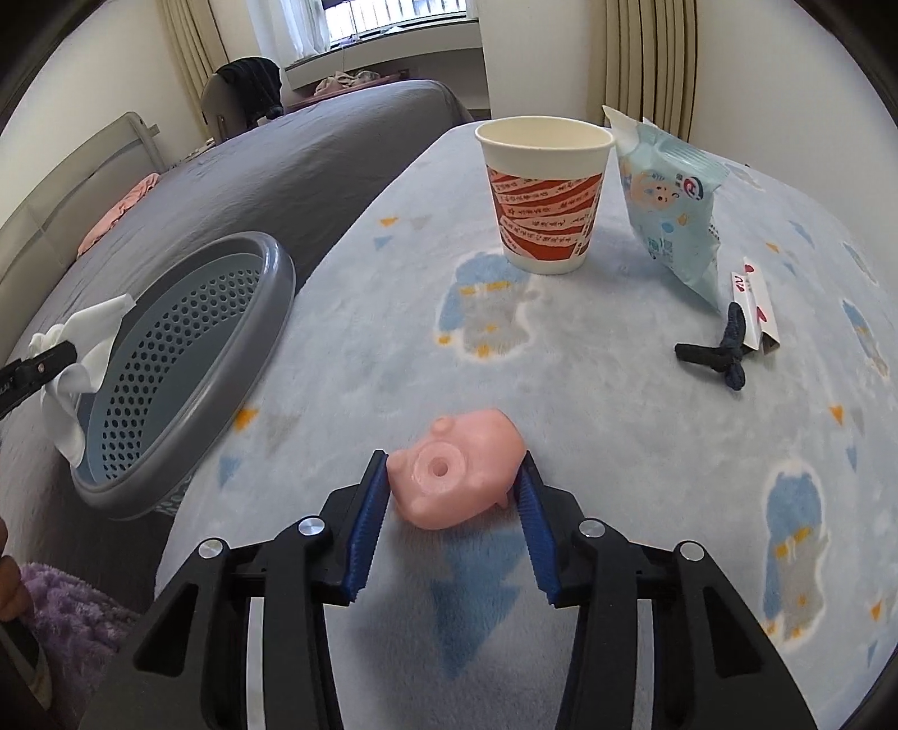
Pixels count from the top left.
Which is closest to the camera between the light blue wipes packet and the pink pig toy? Answer: the pink pig toy
Determine whether the pink pig toy is wider than 1.9 cm. Answer: yes
Depth estimate for the basket, please. Give it in cm. A rough figure will do. Answer: 16 cm
Which is farther from the spot the photo was taken from, the red-striped paper cup or the blue patterned table cover? Answer: the blue patterned table cover
